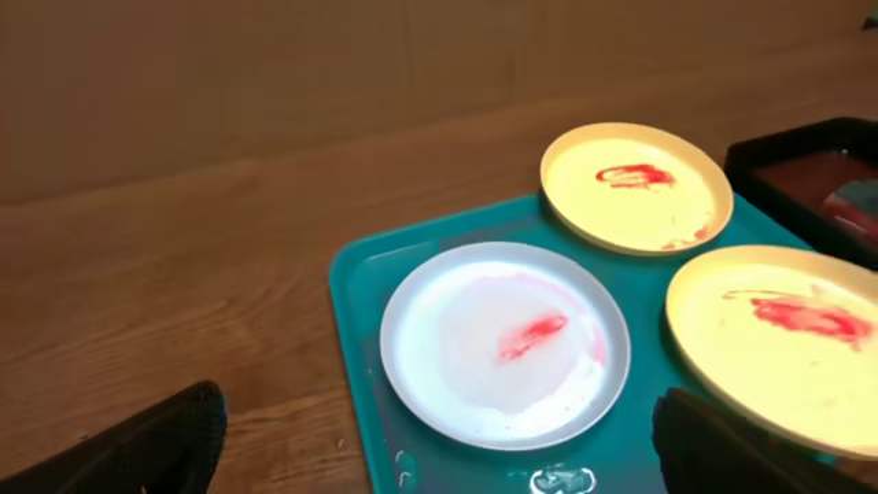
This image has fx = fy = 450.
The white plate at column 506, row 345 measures 181 millimetres across.
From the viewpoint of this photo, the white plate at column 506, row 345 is 346 millimetres away.
